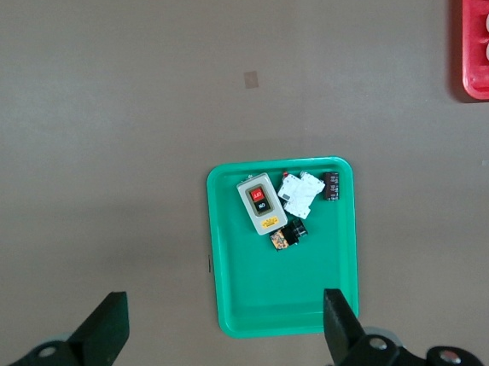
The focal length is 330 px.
Can I get the width of the green tray seen at (269, 289) in centimeters? No need to be exact.
The real width of the green tray seen at (269, 289) is roughly 27 centimetres.
